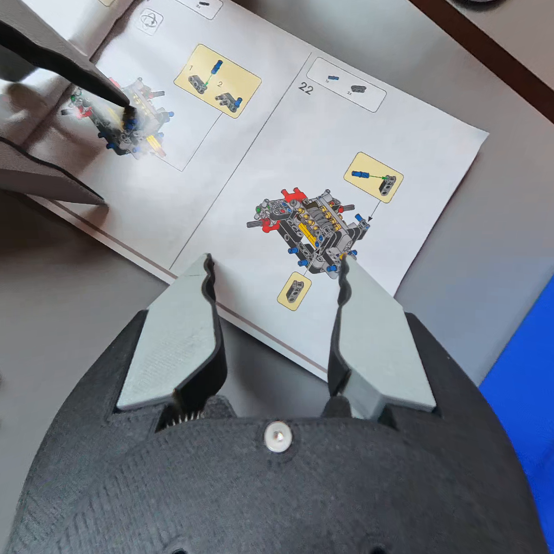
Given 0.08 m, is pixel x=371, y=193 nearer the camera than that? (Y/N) N
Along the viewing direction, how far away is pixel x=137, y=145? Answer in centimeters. about 16 cm
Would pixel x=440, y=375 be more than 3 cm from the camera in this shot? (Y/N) Y
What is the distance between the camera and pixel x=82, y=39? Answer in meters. about 0.15 m
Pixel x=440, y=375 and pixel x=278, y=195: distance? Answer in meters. about 0.13 m
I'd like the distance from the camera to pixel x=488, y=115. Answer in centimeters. about 17 cm
